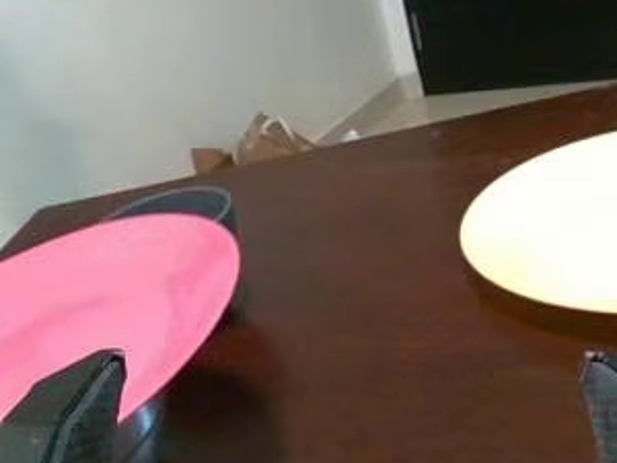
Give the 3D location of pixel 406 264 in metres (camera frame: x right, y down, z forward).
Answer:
(0.056, 0.020, 0.485)

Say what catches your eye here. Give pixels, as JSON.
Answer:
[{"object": "metal bowl", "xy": [128, 433]}]

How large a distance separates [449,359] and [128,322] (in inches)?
5.90

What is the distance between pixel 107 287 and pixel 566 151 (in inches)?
11.48

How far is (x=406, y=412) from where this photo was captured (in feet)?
1.183

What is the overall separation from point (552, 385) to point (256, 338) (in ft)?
0.561

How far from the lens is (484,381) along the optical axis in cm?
36.3

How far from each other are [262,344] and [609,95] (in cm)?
35.5

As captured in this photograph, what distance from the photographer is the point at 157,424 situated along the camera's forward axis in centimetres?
34.4

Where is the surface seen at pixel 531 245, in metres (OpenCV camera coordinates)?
(0.117, 0.008, 0.444)

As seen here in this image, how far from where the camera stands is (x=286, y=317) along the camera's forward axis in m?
0.466

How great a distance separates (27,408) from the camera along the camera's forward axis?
0.299 feet

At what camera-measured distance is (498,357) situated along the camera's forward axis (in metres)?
0.377

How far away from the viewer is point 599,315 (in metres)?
0.383

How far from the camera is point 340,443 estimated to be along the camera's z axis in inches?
13.98
